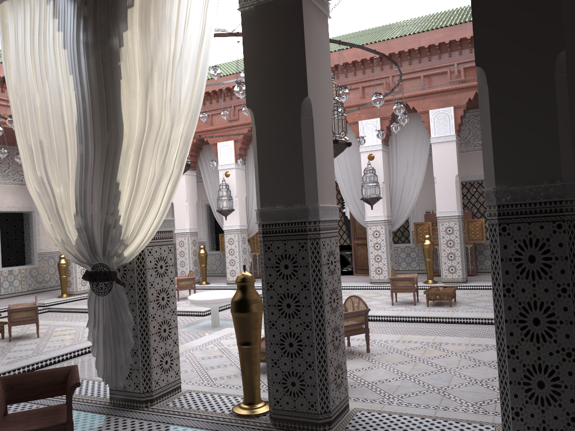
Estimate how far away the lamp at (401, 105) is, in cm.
375.2
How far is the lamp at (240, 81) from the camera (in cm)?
271.2
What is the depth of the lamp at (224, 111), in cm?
480.4
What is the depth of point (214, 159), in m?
5.562
